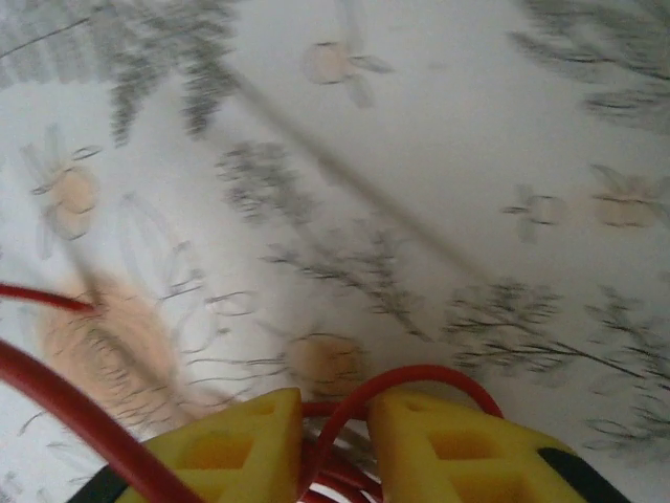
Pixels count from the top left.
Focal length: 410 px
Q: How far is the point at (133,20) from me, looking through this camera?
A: 86 mm
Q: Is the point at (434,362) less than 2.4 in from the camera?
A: no
